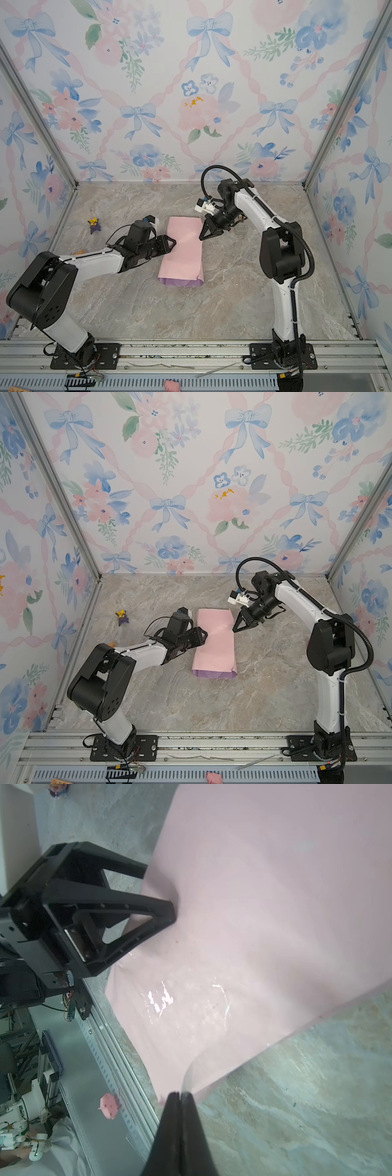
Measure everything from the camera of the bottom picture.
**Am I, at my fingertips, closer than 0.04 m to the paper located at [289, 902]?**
No

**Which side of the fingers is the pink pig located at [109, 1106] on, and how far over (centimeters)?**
14.0 cm left, more or less.

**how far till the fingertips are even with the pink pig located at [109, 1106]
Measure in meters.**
The pink pig located at [109, 1106]: 0.232 m.

